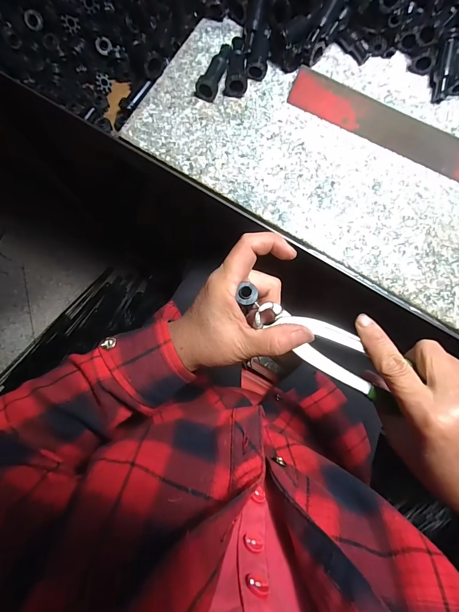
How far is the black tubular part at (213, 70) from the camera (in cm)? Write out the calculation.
Edge pixels: (225, 44), (203, 100)
Actual size ≈ 6.8 cm
Size in the image = √((225 - 203)² + (100 - 44)²) = 60 px
Focal length ≈ 300 px
Depth = focal length · actual size / size in the image = 300 · 6.8 / 60 = 34.0 cm
